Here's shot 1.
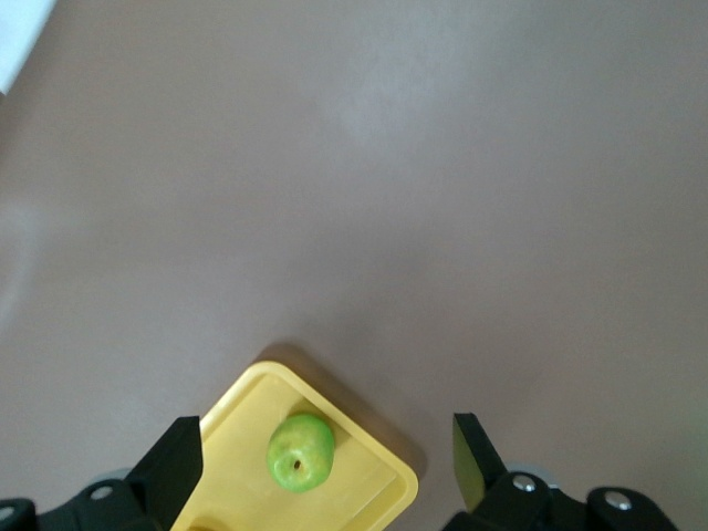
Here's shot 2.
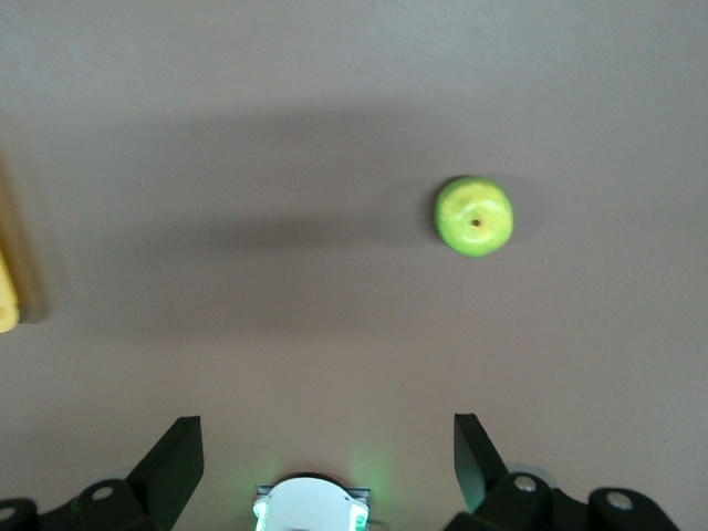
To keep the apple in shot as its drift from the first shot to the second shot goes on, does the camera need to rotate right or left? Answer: right
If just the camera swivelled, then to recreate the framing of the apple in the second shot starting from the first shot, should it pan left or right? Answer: left
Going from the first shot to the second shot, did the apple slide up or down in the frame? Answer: up
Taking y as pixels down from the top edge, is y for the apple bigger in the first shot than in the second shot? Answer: yes
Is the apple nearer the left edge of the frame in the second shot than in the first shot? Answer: no
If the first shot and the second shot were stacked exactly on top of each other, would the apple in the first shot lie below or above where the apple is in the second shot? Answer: below
